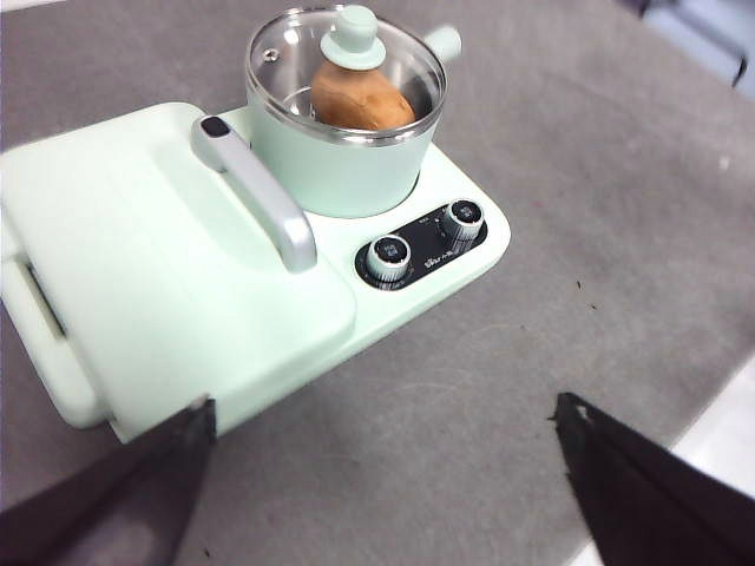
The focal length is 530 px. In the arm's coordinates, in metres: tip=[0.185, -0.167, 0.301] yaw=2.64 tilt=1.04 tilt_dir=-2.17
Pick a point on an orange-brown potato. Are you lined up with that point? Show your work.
Orange-brown potato: pixel (360, 97)
Going straight down, the gripper lands: below the picture
Offset right in the picture ≈ 0.000 m
Offset up in the picture ≈ 0.320 m
Picture right, in the arm's axes = (cos(yaw), sin(yaw)) = (cos(2.64), sin(2.64)) = (-0.877, 0.481)
Picture up, in the arm's axes = (-sin(yaw), cos(yaw)) = (-0.481, -0.877)
Move = offset right * picture right + offset up * picture up = 0.000 * (-0.877, 0.481) + 0.320 * (-0.481, -0.877) = (-0.154, -0.281) m
New position = tip + move = (0.185, -0.167) + (-0.154, -0.281) = (0.031, -0.448) m
Distance to move = sqrt((-0.154)^2 + (-0.281)^2) = 0.320 m
Lined up (within 0.02 m)? 0.320 >= 0.02, so no
